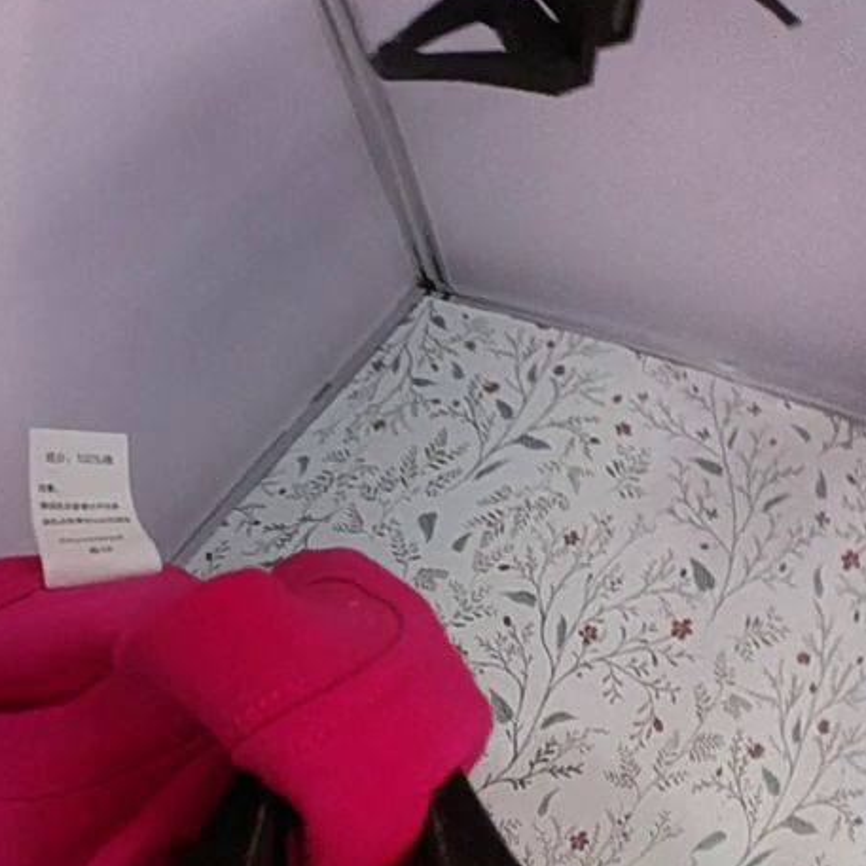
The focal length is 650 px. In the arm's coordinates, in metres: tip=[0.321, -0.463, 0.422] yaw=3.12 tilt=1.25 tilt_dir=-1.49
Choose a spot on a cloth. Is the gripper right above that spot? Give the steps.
Cloth: at (321, 667)
Where the gripper would land: (348, 750)
Gap right in the picture ≈ 0.005 m, ignoring height (the point only appears left of the landing spot because of the viewpoint)
Gap up in the picture ≈ 0.004 m
Picture right, in the arm's axes = (cos(yaw), sin(yaw)) = (cos(3.12), sin(3.12)) = (-1.000, 0.022)
Picture up, in the arm's axes = (-sin(yaw), cos(yaw)) = (-0.022, -1.000)
Move = gap right × picture right + gap up × picture up = 0.005 × (-1.000, 0.022) + 0.004 × (-0.022, -1.000) = (-0.005, -0.004) m
Target = tip + move = (0.321, -0.463) + (-0.005, -0.004) = (0.316, -0.467) m
Distance to move = √((-0.005)² + (-0.004)²) = 0.006 m
Lined up (within 0.02 m)? 0.006 < 0.02, so yes
